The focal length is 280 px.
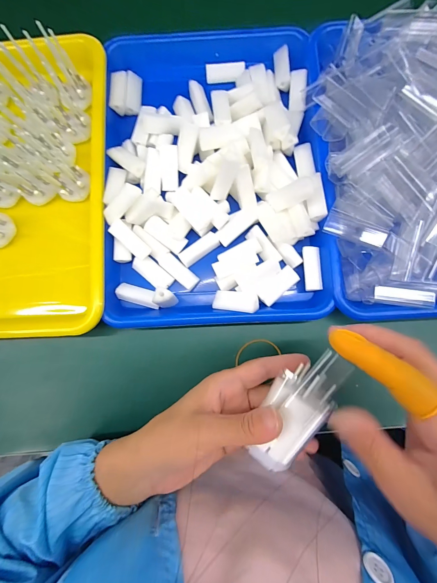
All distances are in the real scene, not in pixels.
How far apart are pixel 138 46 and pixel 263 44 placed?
14.5 cm

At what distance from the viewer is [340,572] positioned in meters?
0.189

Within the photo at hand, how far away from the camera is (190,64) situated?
1.126 ft

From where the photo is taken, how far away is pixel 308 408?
0.193m

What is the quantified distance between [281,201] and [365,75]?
168 mm

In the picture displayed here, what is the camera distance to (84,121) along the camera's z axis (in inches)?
12.26

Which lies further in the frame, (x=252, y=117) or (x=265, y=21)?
(x=265, y=21)

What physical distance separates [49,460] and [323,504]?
23.9 cm

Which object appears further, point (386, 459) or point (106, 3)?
point (106, 3)

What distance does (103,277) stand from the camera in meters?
0.284

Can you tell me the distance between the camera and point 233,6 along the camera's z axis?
1.552m

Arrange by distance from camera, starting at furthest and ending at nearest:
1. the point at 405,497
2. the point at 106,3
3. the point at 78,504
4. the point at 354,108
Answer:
1. the point at 106,3
2. the point at 354,108
3. the point at 78,504
4. the point at 405,497

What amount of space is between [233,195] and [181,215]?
0.064 m

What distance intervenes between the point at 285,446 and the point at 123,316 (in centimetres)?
19.4

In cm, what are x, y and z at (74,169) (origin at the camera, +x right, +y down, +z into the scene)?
(-15.2, -12.9, 29.6)

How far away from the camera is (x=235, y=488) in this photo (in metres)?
0.253

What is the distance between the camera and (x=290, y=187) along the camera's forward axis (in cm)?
27.4

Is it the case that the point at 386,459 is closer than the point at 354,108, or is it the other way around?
the point at 386,459

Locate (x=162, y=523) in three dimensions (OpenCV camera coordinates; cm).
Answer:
(-4.1, 17.0, 20.5)

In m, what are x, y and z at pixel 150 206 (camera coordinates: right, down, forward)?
(-0.067, -0.084, 0.276)

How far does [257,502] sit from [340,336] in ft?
0.557

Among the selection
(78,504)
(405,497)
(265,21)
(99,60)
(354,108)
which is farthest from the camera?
(265,21)

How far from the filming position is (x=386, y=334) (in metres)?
0.172
